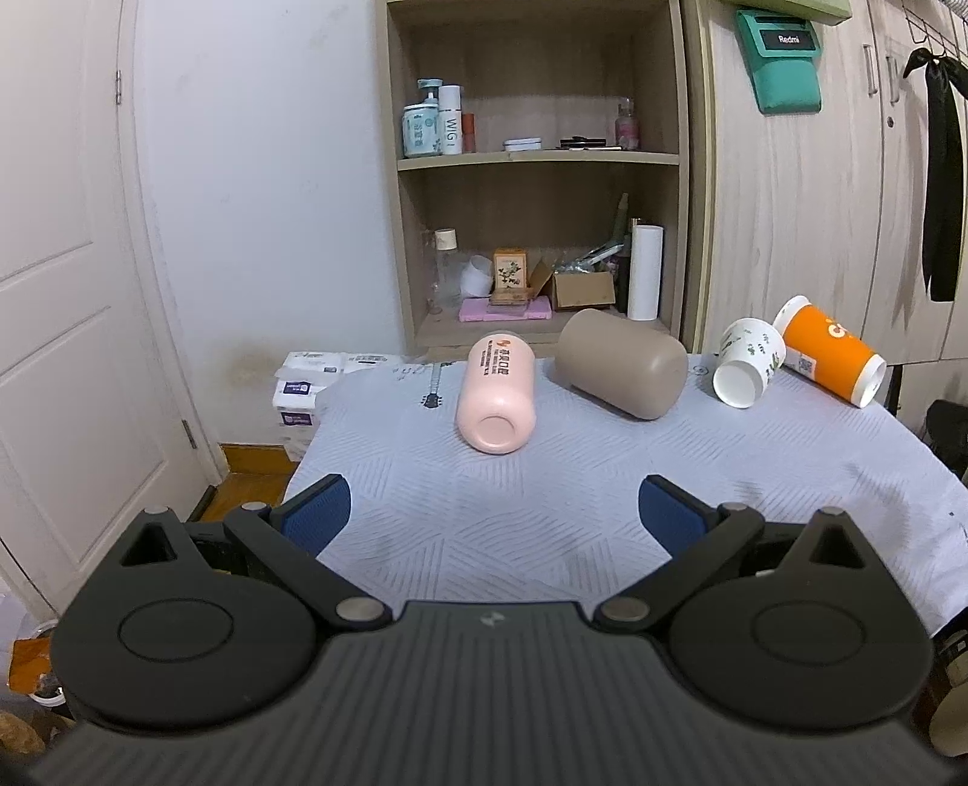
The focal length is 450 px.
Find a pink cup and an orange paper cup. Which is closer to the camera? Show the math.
Pink cup: pixel (497, 393), depth ≈ 32.4 cm
Orange paper cup: pixel (829, 349), depth ≈ 37.6 cm
Comparison: 32.4 < 37.6
Closer: pink cup
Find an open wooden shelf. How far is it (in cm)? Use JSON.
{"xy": [539, 158], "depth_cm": 64.7}
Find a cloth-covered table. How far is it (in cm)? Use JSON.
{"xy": [545, 532], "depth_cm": 26.9}
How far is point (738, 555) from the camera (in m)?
0.074
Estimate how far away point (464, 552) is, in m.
0.258
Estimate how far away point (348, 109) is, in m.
0.905
